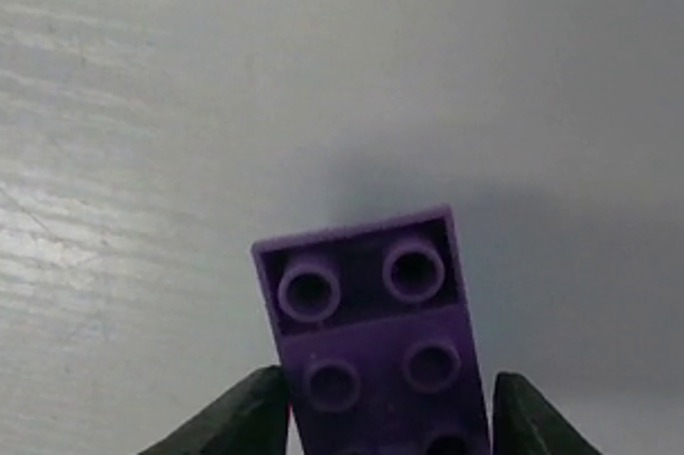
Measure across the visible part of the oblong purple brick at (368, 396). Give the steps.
Actual size: about 3.1 cm
Endpoints: (292, 410), (480, 376)
Size in the image = sqrt((480 - 292)^2 + (410 - 376)^2) = 191 px
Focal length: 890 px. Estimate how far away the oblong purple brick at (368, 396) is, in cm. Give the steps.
Depth = focal length * actual size / size in the image = 890 * 3.1 / 191 = 14.4 cm
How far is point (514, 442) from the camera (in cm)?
11.7
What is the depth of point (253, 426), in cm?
12.3
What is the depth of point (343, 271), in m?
0.139
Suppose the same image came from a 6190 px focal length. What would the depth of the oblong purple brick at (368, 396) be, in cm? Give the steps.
Depth = focal length * actual size / size in the image = 6190 * 3.1 / 191 = 100.5 cm
